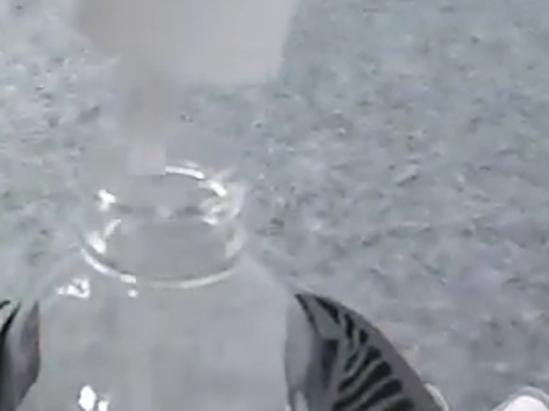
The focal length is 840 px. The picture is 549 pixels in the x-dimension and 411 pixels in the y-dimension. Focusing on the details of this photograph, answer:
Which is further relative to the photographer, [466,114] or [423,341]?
[466,114]

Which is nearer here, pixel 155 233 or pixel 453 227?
pixel 155 233

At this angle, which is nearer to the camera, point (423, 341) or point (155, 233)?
point (155, 233)

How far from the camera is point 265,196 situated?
0.344 meters

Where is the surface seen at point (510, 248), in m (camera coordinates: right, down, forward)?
(0.090, 0.016, 0.335)

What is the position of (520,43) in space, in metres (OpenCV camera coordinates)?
(0.126, -0.084, 0.443)

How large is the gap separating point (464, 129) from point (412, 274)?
9.6 centimetres

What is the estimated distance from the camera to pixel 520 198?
1.171ft

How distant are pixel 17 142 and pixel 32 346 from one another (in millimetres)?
255

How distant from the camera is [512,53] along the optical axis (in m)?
0.437

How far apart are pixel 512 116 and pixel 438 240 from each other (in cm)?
9.5

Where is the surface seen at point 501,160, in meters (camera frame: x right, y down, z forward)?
(0.098, -0.020, 0.373)

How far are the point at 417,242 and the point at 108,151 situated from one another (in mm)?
134

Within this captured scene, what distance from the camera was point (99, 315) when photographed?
0.400ft

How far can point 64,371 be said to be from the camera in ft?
0.391

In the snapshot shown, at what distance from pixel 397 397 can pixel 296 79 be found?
1.025 feet

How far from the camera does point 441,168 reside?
0.367 m

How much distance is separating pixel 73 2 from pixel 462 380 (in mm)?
285

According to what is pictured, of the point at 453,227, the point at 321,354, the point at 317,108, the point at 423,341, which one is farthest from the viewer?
the point at 317,108

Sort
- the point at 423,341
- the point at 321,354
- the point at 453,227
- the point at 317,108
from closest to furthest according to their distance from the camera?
the point at 321,354 < the point at 423,341 < the point at 453,227 < the point at 317,108

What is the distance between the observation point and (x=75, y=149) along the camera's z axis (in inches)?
13.98

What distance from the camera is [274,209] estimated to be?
1.113 feet

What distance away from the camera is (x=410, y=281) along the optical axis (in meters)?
0.318
